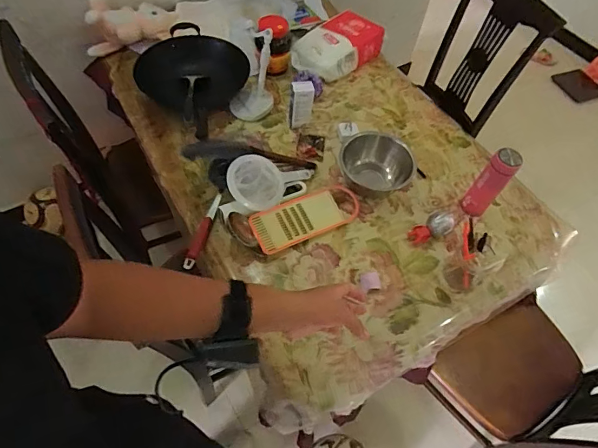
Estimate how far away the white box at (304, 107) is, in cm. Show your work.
Edge pixels: (302, 81), (300, 127)
Actual span ≈ 12.6 cm
Span in the image = √((302 - 300)² + (127 - 81)²) = 46 px
Focal length ≈ 410 px
Depth = focal length · actual span / span in the image = 410 · 12.6 / 46 = 112.3 cm
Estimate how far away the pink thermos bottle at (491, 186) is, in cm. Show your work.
Edge pixels: (515, 149), (467, 215)
Actual span ≈ 19.1 cm
Span in the image = √((515 - 467)² + (215 - 149)²) = 82 px
Depth = focal length · actual span / span in the image = 410 · 19.1 / 82 = 95.5 cm
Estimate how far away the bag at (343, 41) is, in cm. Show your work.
Edge pixels: (297, 70), (376, 23)
Actual span ≈ 29.3 cm
Span in the image = √((376 - 297)² + (70 - 23)²) = 92 px
Depth = focal length · actual span / span in the image = 410 · 29.3 / 92 = 130.6 cm
